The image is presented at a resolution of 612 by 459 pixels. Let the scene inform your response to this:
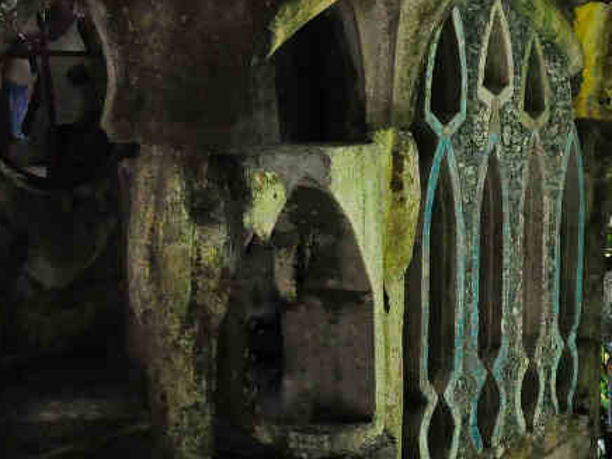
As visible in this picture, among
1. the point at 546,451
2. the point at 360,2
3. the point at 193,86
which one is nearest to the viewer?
the point at 193,86

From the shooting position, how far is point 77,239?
480cm

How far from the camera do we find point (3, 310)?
461cm

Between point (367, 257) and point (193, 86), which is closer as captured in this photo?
point (193, 86)

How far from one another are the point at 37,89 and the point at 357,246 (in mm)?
1535

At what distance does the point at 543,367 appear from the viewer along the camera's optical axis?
579 centimetres

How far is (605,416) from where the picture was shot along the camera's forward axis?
1046cm

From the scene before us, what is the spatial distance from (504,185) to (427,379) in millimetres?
968

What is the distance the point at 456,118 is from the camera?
16.1 ft

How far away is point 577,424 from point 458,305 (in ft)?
4.82

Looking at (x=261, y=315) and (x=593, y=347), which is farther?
(x=593, y=347)

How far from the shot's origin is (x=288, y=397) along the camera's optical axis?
452 cm

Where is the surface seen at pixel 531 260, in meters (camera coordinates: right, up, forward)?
(1.03, -0.14, 5.65)

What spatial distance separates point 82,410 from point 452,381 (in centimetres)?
171

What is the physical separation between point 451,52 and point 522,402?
1755 millimetres

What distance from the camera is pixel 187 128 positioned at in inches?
135

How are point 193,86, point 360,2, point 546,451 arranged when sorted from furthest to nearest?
1. point 546,451
2. point 360,2
3. point 193,86

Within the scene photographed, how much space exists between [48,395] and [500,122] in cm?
227

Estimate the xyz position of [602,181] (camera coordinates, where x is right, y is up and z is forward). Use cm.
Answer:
(146, 24, 605)

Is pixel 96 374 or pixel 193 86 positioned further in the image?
pixel 96 374

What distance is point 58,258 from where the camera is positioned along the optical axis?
474 cm

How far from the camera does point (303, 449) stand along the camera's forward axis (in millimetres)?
4327

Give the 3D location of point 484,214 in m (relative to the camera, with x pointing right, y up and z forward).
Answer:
(0.78, 0.07, 5.34)
